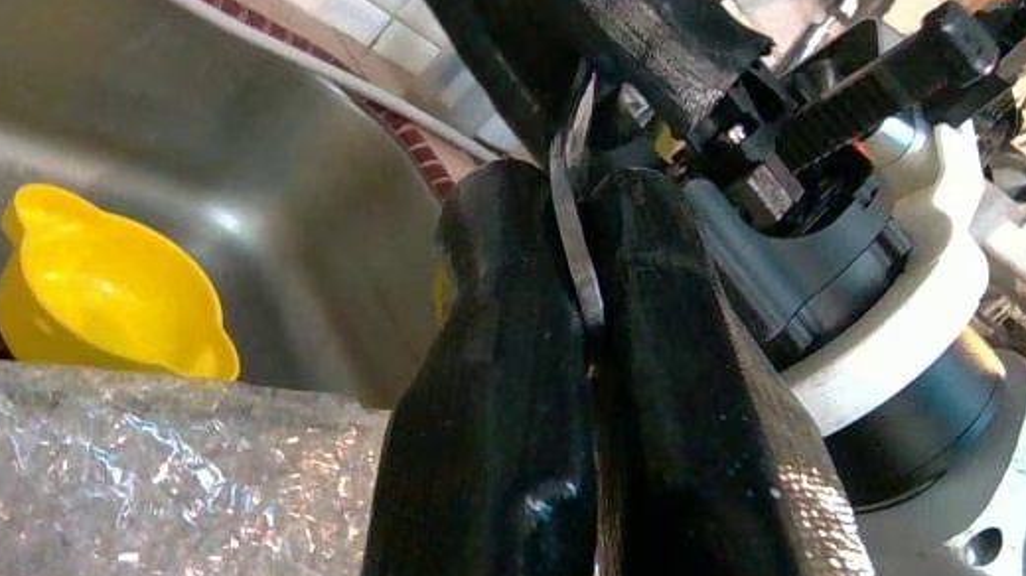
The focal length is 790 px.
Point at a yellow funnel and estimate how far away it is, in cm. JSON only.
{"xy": [101, 290], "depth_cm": 43.8}
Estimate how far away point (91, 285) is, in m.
0.435
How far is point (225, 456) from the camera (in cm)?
18.8
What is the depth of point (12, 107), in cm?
45.7
